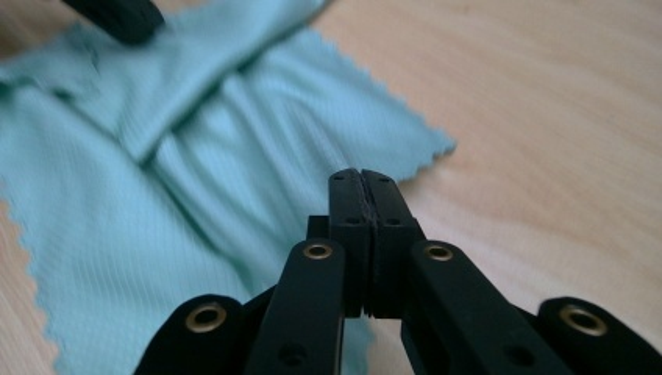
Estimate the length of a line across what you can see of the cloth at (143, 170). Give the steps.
Actual size ≈ 16.9 cm
Opposite edges: (23, 245), (335, 52)
Size in pixels = √((335 − 23)² + (245 − 52)²) = 367 px
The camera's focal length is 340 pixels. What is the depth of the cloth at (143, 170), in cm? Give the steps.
Distance = focal length × actual size ÷ size in pixels = 340 × 16.9 ÷ 367 = 15.7 cm
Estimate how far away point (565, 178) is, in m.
0.156
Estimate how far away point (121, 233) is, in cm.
13.2
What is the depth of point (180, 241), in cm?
11.7
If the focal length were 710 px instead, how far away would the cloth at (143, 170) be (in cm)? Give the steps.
Distance = focal length × actual size ÷ size in pixels = 710 × 16.9 ÷ 367 = 32.7 cm
